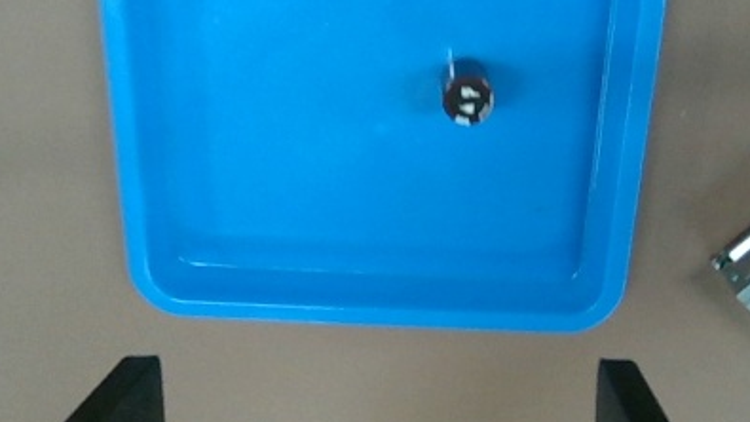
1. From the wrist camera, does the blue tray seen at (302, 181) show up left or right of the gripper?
left
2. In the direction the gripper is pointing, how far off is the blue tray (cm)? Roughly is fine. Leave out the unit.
33
